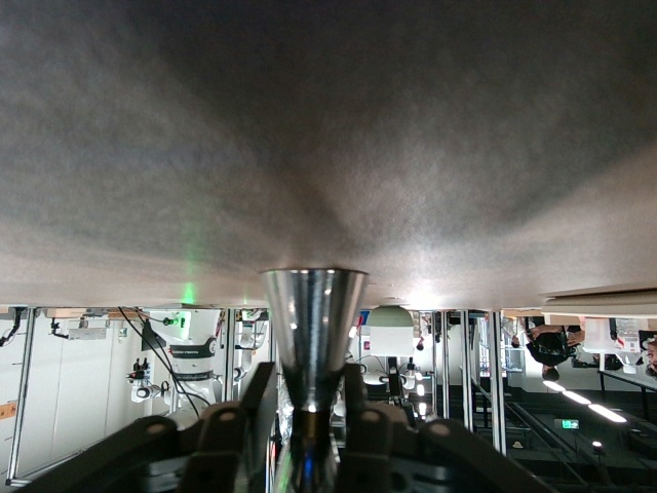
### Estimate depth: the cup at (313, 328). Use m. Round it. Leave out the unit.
0.14

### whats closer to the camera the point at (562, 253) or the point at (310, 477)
point at (562, 253)

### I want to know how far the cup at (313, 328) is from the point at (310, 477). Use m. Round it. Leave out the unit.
0.05

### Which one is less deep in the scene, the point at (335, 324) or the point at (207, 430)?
point at (207, 430)

